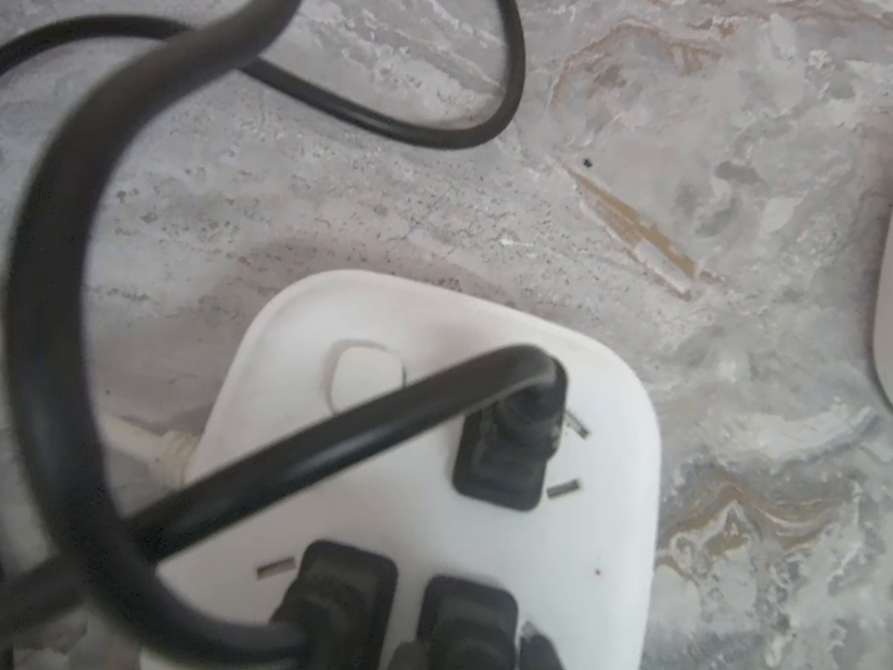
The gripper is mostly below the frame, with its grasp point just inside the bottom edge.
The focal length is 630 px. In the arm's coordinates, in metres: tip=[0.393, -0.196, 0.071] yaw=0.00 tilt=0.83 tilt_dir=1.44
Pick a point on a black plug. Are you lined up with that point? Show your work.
Black plug: pixel (511, 437)
Where the gripper would land if it went straight down: (471, 663)
Gap right in the image ~ 0.009 m
Gap up in the image ~ 0.035 m
Image right, in the arm's axes = (cos(yaw), sin(yaw)) = (cos(0.00), sin(0.00)) = (1.000, 0.000)
Image up, in the arm's axes = (-sin(yaw), cos(yaw)) = (0.000, 1.000)
Move = gap right * image right + gap up * image up = 0.009 * (1.000, 0.000) + 0.035 * (0.000, 1.000) = (0.009, 0.035) m
New position = tip + move = (0.393, -0.196) + (0.009, 0.035) = (0.402, -0.161) m
Length of the move = sqrt(0.009**2 + 0.035**2) = 0.036 m
Lined up (within 0.02 m)? 0.036 >= 0.02, so no
